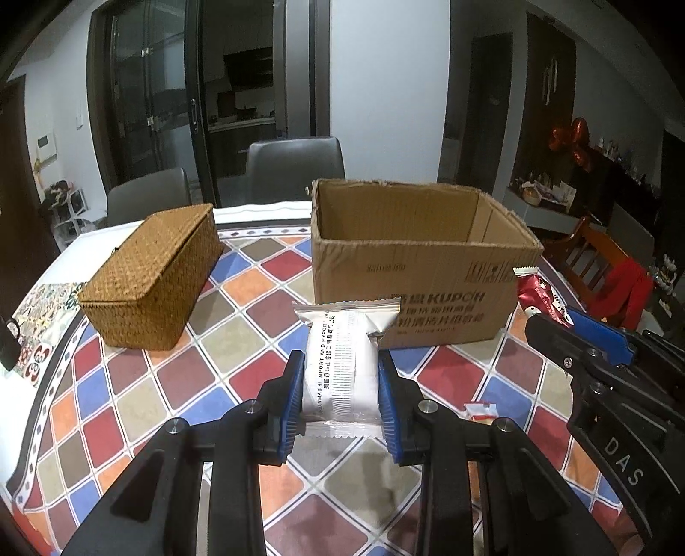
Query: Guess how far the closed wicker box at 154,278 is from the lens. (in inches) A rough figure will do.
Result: 10
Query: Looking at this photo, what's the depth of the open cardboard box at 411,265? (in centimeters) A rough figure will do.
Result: 21
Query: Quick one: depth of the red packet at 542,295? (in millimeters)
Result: 110
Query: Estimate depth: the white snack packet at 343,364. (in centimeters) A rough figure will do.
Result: 10
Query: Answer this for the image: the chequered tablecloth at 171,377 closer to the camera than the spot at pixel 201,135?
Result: Yep.
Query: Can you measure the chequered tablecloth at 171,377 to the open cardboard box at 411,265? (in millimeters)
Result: 297
